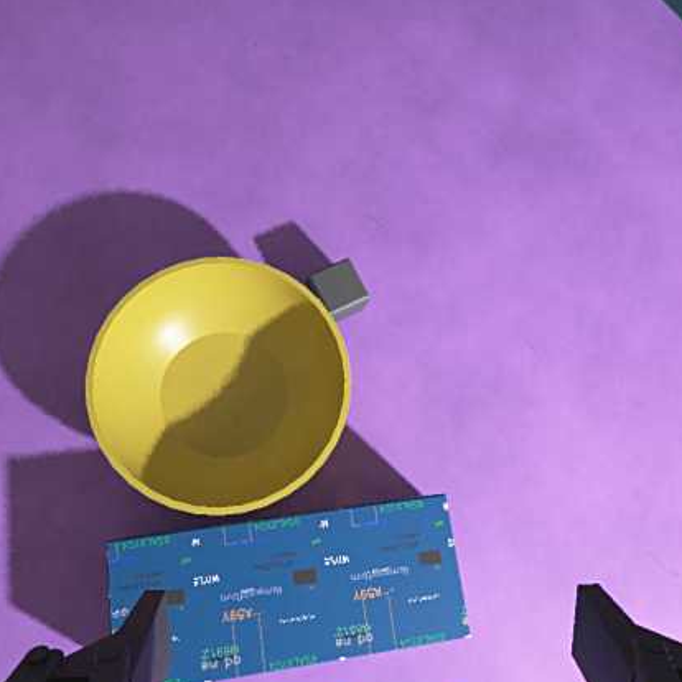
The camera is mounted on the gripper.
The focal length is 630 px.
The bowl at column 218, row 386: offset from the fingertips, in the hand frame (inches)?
2.6 left, then 0.5 up, then 6.4 forward
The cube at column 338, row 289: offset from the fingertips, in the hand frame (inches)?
0.2 left, then 2.3 up, then 6.9 forward
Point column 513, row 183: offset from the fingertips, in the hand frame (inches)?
3.9 right, then 4.4 up, then 9.6 forward
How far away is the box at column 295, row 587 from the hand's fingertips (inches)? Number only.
4.4
